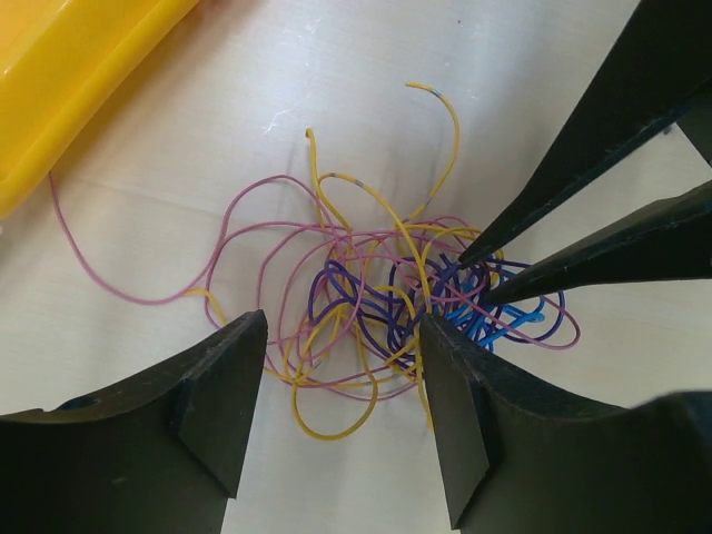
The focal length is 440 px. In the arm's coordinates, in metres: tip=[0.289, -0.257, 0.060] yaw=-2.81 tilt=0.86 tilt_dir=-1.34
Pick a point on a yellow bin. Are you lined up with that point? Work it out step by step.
Yellow bin: pixel (67, 67)
Spot straight below the gripper: (334, 305)
Offset right in the picture ≈ -0.088 m
Offset up in the picture ≈ 0.084 m
Picture right, in the arm's axes = (cos(yaw), sin(yaw)) = (cos(-2.81), sin(-2.81)) = (-0.946, -0.326)
Picture up, in the arm's axes = (-sin(yaw), cos(yaw)) = (0.326, -0.946)
Move = offset right * picture right + offset up * picture up = -0.088 * (-0.946, -0.326) + 0.084 * (0.326, -0.946) = (0.111, -0.051) m
New position = tip + move = (0.289, -0.257) + (0.111, -0.051) = (0.400, -0.308) m
Length of the move = sqrt(0.111^2 + (-0.051)^2) = 0.122 m
Lined up (within 0.02 m)? 0.122 >= 0.02, so no
